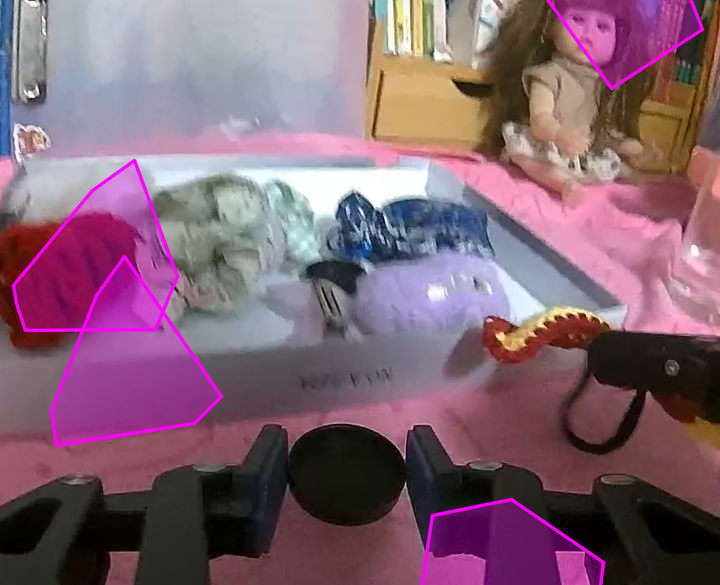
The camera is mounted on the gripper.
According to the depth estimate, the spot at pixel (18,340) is 0.224 metres from the camera.
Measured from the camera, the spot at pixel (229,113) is 0.514 metres away.
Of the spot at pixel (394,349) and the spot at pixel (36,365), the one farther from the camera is the spot at pixel (394,349).
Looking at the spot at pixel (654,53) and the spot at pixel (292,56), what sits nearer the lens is the spot at pixel (292,56).
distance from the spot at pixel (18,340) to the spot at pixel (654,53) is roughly 0.855 metres
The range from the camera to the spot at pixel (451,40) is 0.641 metres.
